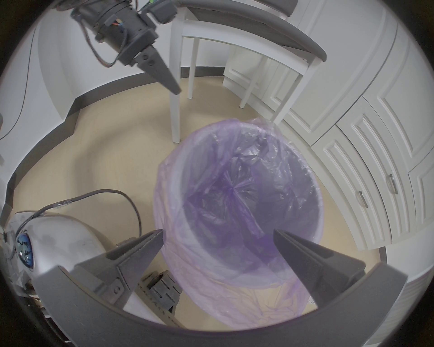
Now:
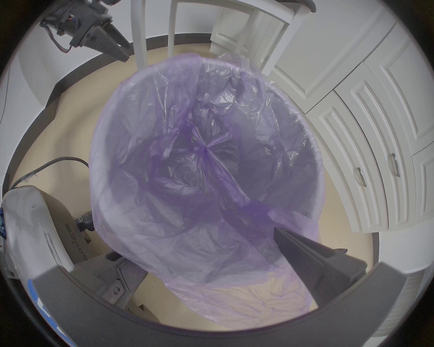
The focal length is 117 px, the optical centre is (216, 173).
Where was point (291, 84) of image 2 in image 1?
[297, 120]
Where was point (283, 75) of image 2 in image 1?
[291, 112]
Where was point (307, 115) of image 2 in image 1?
[312, 147]
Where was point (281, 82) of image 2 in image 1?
[289, 118]
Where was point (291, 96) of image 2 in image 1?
[298, 131]
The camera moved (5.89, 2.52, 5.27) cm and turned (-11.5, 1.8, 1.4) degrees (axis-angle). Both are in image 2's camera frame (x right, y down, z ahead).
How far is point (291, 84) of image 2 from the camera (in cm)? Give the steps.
In image 1: (297, 120)
Lens distortion: too large to triangulate
Depth ≈ 40.6 cm
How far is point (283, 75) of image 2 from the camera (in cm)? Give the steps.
In image 1: (291, 112)
Lens distortion: too large to triangulate
Depth ≈ 40.4 cm
